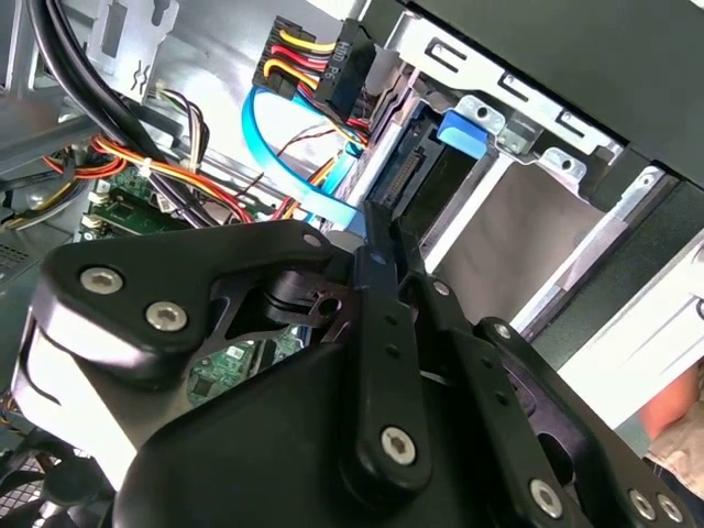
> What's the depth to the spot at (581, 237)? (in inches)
6.3 in.
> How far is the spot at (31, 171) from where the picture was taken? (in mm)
293 mm.
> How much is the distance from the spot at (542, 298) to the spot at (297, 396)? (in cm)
12.5 cm.
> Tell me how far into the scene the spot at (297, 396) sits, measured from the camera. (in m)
0.074 m.
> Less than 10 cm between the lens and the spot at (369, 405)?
Yes.
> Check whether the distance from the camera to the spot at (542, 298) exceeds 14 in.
No.
